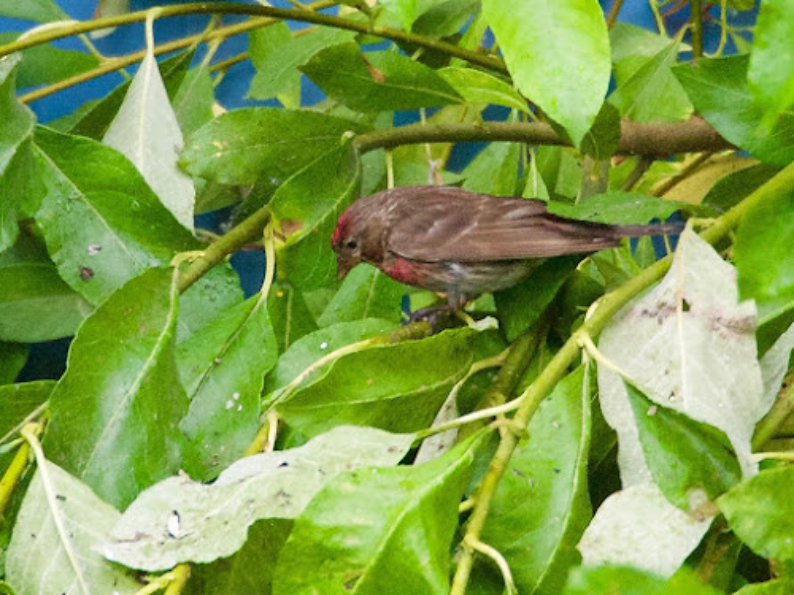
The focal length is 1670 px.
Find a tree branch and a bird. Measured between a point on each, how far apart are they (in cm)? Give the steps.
Tree branch: pixel (545, 134), depth ≈ 60.7 cm
Bird: pixel (464, 237), depth ≈ 59.2 cm
Gap across the image ≈ 4.8 cm
Depth gap = 60.7 - 59.2 = 1.5 cm
Straight-line distance = √(gap across the image² + depth gap²) = √(4.8² + 1.5²) = 5.0 cm
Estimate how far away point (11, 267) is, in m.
0.614
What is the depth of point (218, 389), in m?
0.530
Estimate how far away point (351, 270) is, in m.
0.629
